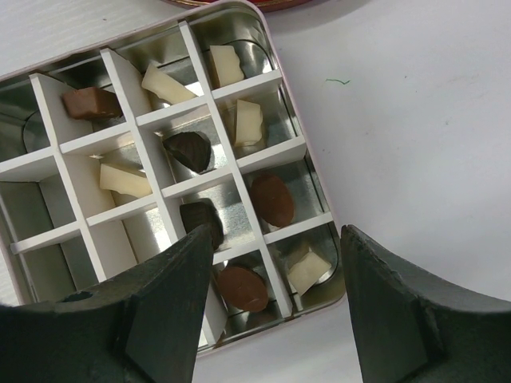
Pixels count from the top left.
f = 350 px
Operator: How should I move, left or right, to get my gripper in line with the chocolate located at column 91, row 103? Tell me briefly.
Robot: Should be left.
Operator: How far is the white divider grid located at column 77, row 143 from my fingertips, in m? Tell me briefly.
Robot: 0.13m in a straight line.
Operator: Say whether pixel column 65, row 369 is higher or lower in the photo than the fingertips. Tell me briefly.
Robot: Pixel column 65, row 369 is lower in the photo.
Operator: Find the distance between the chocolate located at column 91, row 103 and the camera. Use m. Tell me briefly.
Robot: 0.20m.
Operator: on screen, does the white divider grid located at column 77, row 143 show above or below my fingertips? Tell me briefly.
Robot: In the image, the white divider grid located at column 77, row 143 is above the fingertips.
